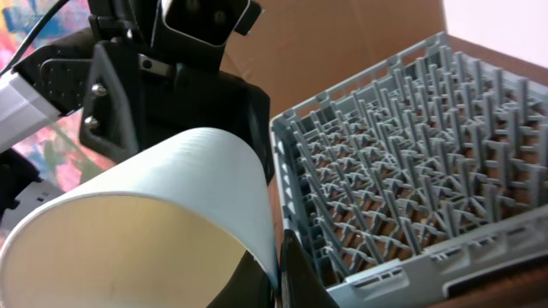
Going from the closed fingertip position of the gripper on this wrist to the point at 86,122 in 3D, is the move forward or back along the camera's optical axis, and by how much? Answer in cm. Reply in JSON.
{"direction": "forward", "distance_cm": 6.2}

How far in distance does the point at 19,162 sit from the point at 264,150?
37.8 cm

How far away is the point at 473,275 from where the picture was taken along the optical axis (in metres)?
0.325

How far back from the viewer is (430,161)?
0.494m

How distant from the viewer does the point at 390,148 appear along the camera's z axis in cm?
56.2

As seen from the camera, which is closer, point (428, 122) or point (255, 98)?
point (255, 98)

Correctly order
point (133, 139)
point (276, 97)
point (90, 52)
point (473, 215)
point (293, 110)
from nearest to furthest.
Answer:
point (133, 139) < point (90, 52) < point (473, 215) < point (293, 110) < point (276, 97)

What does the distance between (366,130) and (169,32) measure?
1.802ft

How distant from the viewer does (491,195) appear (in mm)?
394

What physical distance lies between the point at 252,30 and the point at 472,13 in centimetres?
56.0

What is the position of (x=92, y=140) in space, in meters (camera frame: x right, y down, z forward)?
(-0.100, -0.007, 0.155)

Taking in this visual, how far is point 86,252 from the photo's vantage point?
3.93 inches

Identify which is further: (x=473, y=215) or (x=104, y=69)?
(x=473, y=215)

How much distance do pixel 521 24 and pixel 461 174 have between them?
1.227ft

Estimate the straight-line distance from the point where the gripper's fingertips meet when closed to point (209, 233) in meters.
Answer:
0.035

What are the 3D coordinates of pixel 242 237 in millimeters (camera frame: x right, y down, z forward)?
(-7, 22, 71)

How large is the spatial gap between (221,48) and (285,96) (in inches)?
29.00

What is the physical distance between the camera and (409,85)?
1.985ft

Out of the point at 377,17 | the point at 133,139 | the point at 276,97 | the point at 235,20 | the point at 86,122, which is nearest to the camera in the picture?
the point at 133,139

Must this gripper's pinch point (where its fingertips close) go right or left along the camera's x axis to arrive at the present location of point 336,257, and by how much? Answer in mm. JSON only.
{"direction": "right", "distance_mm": 101}

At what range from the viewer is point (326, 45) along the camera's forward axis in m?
0.825

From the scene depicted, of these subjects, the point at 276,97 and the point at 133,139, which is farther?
the point at 276,97

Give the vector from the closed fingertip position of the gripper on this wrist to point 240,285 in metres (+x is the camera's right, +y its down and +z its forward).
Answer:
(-0.007, -0.004, -0.031)

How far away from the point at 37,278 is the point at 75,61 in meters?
0.200

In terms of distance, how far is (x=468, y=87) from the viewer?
53.2 centimetres

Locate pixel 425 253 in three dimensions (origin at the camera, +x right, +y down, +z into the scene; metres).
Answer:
(0.171, 0.112, 0.307)

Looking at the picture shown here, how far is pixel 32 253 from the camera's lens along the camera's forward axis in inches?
3.42
